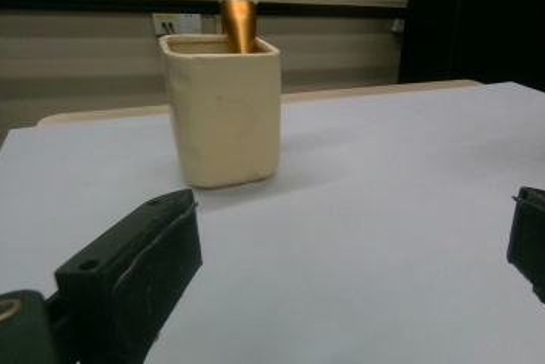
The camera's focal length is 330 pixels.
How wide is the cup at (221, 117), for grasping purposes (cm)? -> 8.1
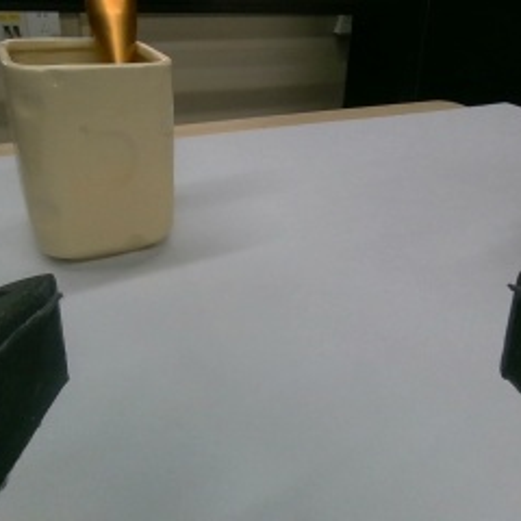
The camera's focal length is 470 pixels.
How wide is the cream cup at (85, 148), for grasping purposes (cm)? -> 7.9
